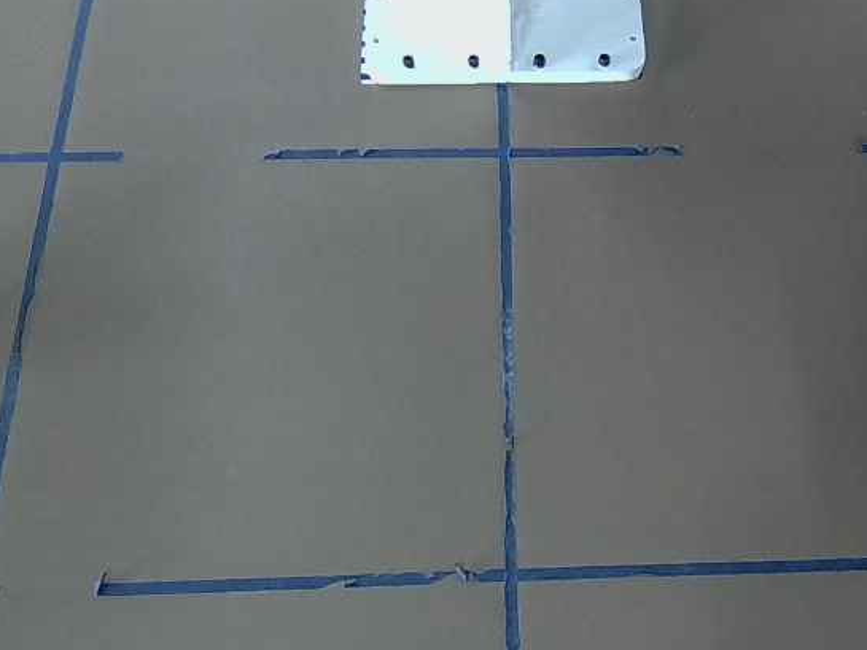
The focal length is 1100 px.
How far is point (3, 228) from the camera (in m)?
0.94
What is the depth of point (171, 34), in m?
1.03
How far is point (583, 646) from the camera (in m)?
0.81
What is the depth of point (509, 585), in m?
0.83
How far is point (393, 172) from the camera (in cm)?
98.5
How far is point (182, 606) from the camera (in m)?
0.81
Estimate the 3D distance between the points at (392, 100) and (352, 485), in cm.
38.2
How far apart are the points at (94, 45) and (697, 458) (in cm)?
68.0
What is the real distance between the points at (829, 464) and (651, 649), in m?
0.21
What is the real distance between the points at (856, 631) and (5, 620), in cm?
62.8
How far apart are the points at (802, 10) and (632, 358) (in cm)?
42.9
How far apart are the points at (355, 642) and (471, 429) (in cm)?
19.0
